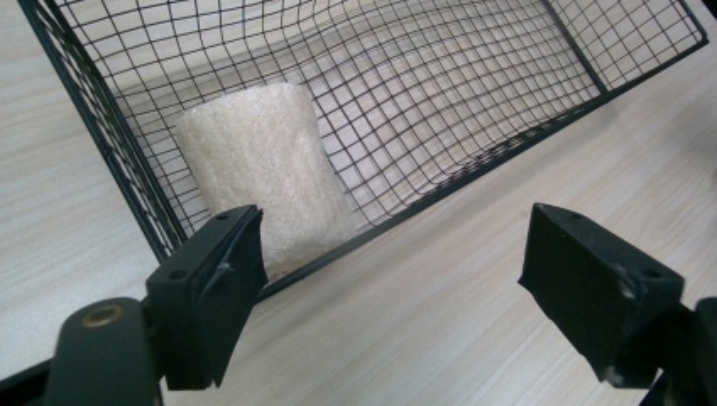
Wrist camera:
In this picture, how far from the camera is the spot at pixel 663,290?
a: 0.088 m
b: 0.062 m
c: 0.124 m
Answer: b
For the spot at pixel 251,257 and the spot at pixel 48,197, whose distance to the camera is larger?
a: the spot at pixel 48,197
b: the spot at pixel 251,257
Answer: a
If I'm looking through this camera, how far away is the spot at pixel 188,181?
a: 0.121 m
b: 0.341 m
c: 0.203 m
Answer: c
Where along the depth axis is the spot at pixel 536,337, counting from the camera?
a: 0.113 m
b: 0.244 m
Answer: b
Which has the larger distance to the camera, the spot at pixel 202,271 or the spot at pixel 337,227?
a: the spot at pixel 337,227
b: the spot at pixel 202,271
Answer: a
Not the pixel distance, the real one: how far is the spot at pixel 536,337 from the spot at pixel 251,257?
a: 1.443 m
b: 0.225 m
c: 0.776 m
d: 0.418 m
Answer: b
